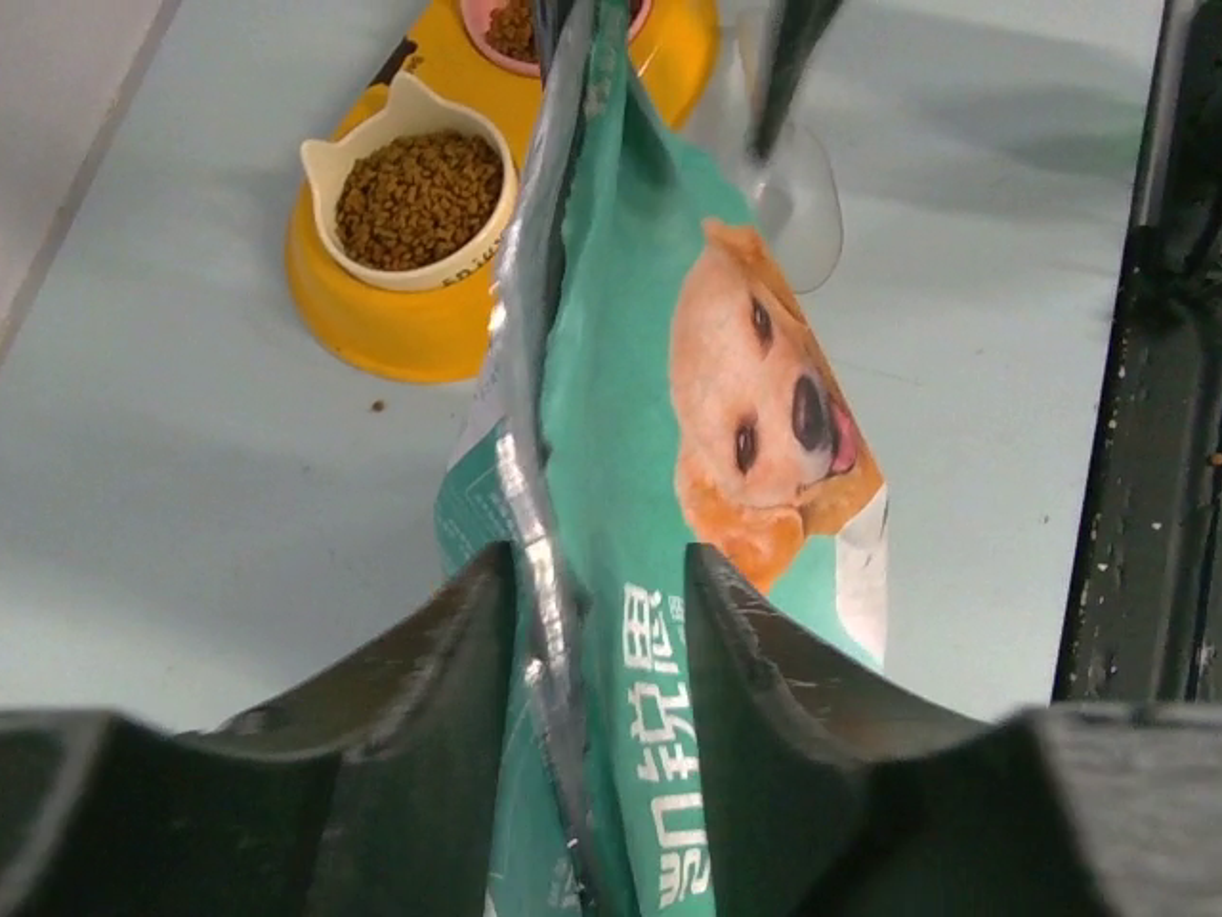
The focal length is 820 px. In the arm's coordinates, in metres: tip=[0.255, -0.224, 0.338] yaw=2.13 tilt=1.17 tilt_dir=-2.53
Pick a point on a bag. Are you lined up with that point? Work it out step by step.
Bag: pixel (659, 438)
Going straight down, the gripper lands at: (593, 558)
Gap right in the image ≈ 0.010 m
Gap up in the image ≈ 0.034 m
Image right, in the arm's axes = (cos(yaw), sin(yaw)) = (cos(2.13), sin(2.13)) = (-0.531, 0.848)
Image up, in the arm's axes = (-sin(yaw), cos(yaw)) = (-0.848, -0.531)
Move = gap right × image right + gap up × image up = 0.010 × (-0.531, 0.848) + 0.034 × (-0.848, -0.531) = (-0.034, -0.010) m
Target = tip + move = (0.255, -0.224) + (-0.034, -0.010) = (0.221, -0.234) m
Length of the move = √((-0.034)² + (-0.010)²) = 0.035 m
Lined up (within 0.02 m)? 0.035 ≥ 0.02, so no
